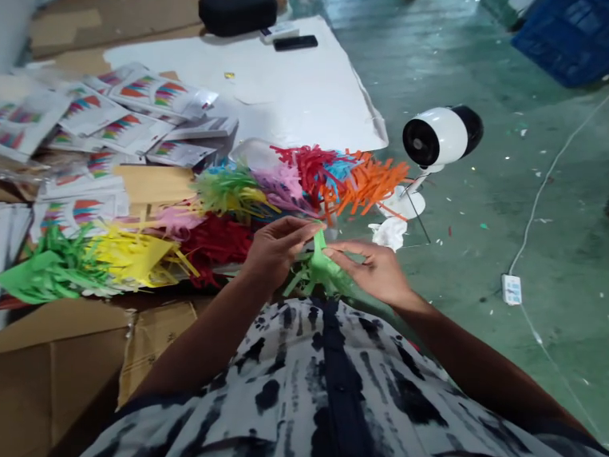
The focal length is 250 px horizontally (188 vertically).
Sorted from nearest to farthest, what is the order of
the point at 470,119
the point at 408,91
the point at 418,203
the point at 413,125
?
the point at 470,119, the point at 413,125, the point at 418,203, the point at 408,91

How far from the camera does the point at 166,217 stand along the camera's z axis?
2.003ft

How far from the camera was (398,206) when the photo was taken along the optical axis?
146.0 centimetres

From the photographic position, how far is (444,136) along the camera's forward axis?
887mm

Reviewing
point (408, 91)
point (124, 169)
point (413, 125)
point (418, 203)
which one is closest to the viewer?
point (124, 169)

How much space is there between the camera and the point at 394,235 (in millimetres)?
609

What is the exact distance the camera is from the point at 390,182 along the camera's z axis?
662 millimetres

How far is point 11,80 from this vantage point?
0.66m

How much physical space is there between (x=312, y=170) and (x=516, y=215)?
1.61m

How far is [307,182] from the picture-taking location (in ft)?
2.08

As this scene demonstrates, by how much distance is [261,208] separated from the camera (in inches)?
25.04

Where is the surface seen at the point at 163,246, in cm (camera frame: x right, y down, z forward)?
(-33.7, 5.6, 59.4)

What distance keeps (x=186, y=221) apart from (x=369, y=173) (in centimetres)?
49.5

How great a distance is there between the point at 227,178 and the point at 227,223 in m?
0.14

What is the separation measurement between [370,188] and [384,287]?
16.50 inches

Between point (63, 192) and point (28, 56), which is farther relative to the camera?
point (28, 56)

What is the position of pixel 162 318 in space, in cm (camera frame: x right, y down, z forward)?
(-40.9, 33.9, 72.8)

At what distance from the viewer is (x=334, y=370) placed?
289mm

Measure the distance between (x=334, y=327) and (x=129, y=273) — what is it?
51.7 centimetres

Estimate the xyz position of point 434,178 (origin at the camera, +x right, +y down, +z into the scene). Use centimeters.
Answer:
(89.3, -45.5, 172.6)

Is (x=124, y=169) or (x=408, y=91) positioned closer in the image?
(x=124, y=169)

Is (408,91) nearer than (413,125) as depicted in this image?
No

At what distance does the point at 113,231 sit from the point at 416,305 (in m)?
0.70
